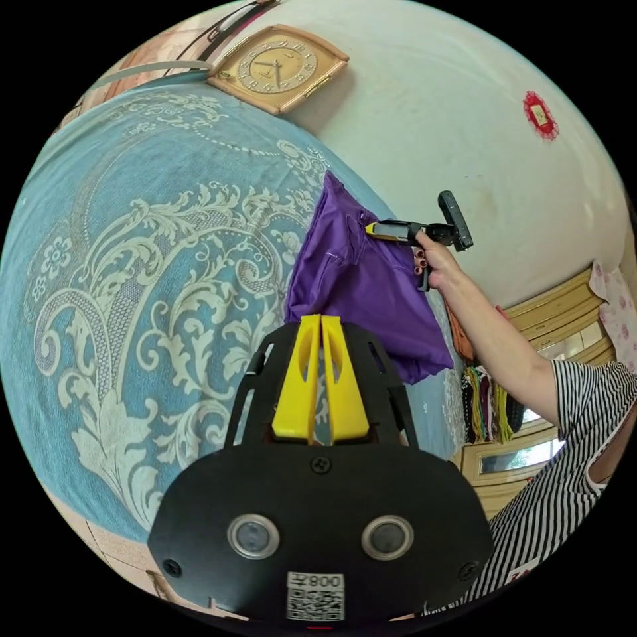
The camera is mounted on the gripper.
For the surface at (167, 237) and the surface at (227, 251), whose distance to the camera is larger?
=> the surface at (227, 251)
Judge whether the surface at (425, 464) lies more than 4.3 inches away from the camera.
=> no
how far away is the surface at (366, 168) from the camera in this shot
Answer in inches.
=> 31.7 inches
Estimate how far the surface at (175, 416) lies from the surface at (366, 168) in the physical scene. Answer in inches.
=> 48.4 inches
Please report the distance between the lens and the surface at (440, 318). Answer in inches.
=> 39.5 inches
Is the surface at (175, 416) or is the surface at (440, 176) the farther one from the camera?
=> the surface at (440, 176)
